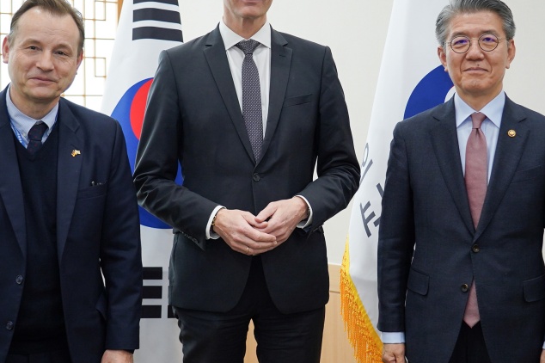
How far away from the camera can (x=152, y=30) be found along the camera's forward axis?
2.83m

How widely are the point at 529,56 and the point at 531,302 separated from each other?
1.36 m

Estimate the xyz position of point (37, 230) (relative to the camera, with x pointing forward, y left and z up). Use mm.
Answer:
(1787, 565, -117)

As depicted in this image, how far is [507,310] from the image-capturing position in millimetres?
1805

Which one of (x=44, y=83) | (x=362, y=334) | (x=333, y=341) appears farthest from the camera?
(x=333, y=341)

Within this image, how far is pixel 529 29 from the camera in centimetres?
288

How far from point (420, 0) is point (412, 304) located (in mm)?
1192

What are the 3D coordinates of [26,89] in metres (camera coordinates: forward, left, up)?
(1.80, 0.60, 0.22)

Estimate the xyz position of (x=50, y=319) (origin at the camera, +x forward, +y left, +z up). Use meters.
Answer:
(1.80, 0.54, -0.33)

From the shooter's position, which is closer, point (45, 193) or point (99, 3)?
point (45, 193)

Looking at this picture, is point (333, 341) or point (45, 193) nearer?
point (45, 193)

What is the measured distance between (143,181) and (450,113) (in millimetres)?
830

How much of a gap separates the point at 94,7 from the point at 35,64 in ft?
7.42

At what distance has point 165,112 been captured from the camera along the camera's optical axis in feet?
6.51

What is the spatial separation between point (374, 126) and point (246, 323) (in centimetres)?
96

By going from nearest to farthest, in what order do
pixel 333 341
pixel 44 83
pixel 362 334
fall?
pixel 44 83
pixel 362 334
pixel 333 341

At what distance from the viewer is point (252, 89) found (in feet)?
6.58

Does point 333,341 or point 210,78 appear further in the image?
point 333,341

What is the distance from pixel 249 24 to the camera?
203 cm

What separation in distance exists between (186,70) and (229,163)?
0.29m

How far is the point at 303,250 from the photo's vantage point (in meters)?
1.97

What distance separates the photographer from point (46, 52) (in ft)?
5.91

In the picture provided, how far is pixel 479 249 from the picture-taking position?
1823mm
